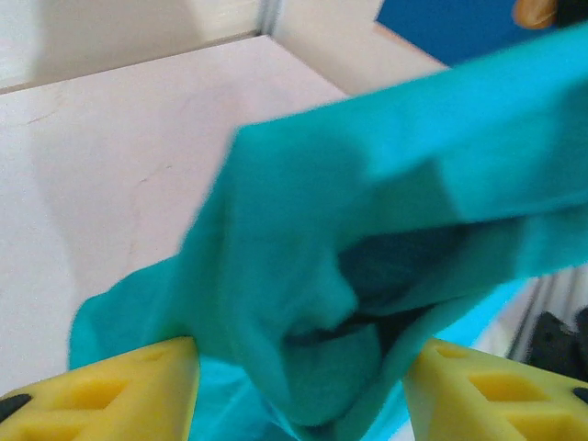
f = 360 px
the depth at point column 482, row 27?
565 mm

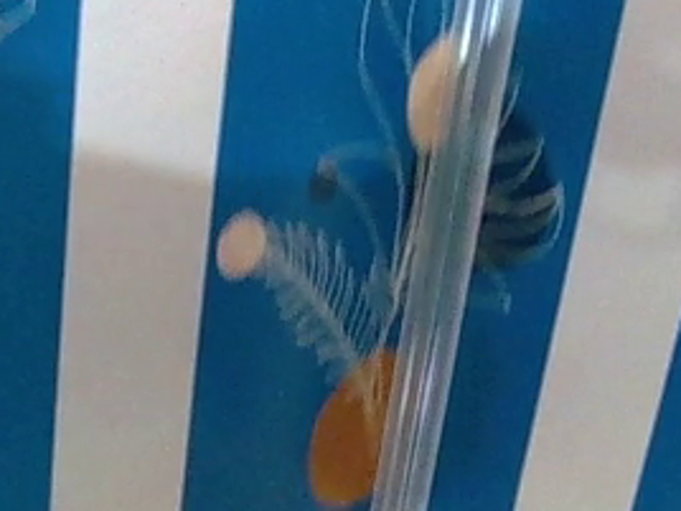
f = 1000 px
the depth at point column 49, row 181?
653 mm

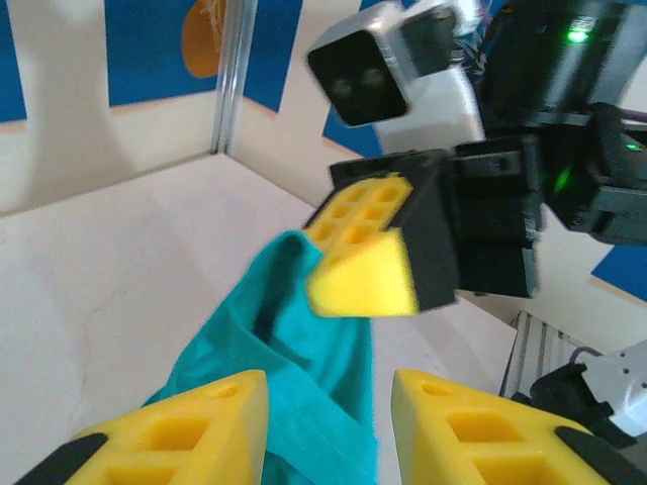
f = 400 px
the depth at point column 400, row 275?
140 mm

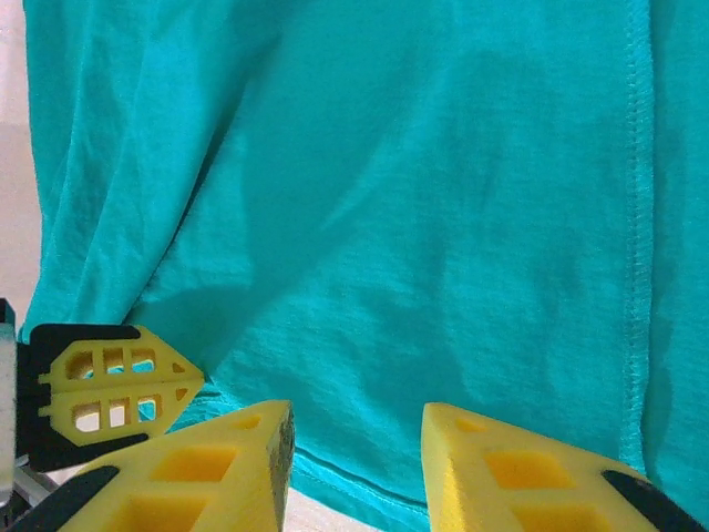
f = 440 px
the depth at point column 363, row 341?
173 mm

